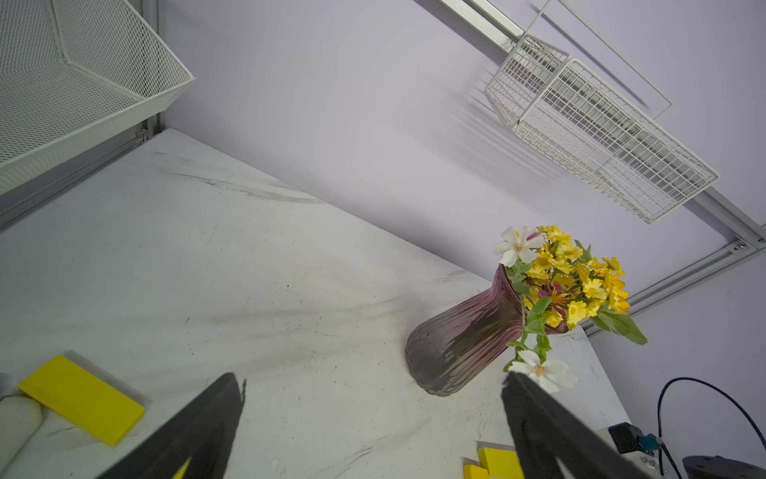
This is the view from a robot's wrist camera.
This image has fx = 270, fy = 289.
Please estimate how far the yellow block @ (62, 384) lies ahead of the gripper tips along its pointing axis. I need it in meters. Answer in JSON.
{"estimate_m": 0.095}
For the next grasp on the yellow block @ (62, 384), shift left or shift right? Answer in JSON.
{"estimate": "left"}
